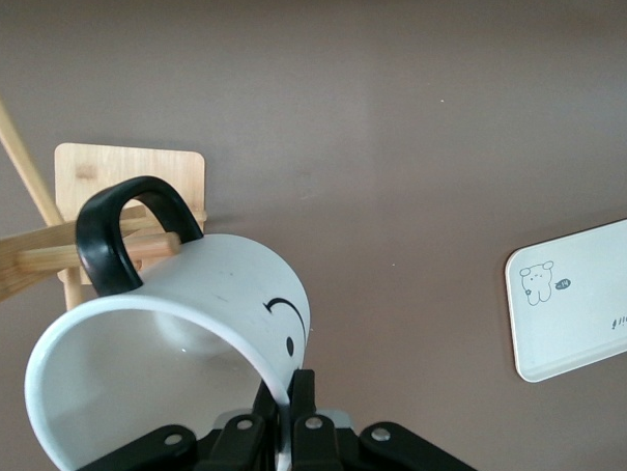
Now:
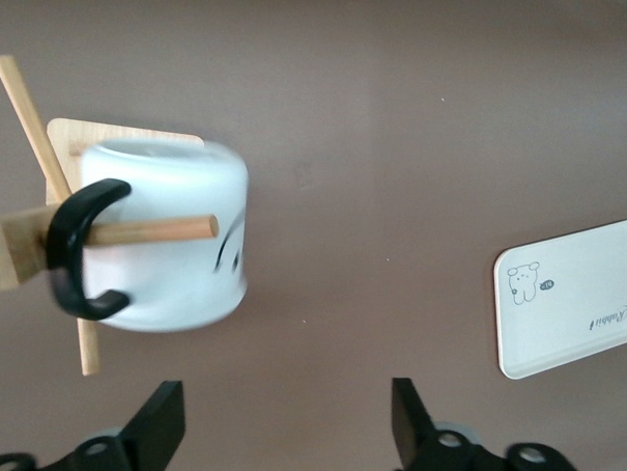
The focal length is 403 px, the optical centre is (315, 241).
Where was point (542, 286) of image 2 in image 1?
[558, 286]
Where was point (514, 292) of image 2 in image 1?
[528, 292]
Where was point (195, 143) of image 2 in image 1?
[195, 160]
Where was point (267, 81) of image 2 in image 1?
[263, 94]
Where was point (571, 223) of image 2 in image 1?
[586, 219]
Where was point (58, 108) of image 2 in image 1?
[64, 133]
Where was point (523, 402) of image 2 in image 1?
[544, 405]
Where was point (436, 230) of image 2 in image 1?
[442, 233]
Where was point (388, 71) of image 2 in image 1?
[384, 76]
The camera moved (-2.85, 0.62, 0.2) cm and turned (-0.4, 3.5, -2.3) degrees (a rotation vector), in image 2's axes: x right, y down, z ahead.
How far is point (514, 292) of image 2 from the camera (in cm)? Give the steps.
Same point in image 1: (528, 292)
Lens distortion: small
Corrected for the turn = (528, 292) rotated by (0.4, -3.5, 2.3) degrees = (495, 295)
Parallax in x = 495 − 514 = -19 px
Pixels from centre = 495 − 315 = 180 px
Depth = (focal length × move right − pixels from centre × move ahead) ÷ parallax = (403 × (-2.85) − 180 × 0.2) ÷ (-19) = (-1148.55 − 36) ÷ (-19) = -1184.55 ÷ (-19) = 62.3 cm
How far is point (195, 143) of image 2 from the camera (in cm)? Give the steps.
Same point in image 1: (195, 160)
Lens distortion: small
Corrected for the turn = (195, 160) rotated by (0.4, -3.5, 2.3) degrees = (171, 150)
Parallax in x = 171 − 195 = -24 px
Pixels from centre = 171 − 315 = -144 px
Depth = (focal length × move right − pixels from centre × move ahead) ÷ parallax = (403 × (-2.85) − (-144) × 0.2) ÷ (-24) = (-1148.55 − (-28.8)) ÷ (-24) = -1119.75 ÷ (-24) = 46.7 cm
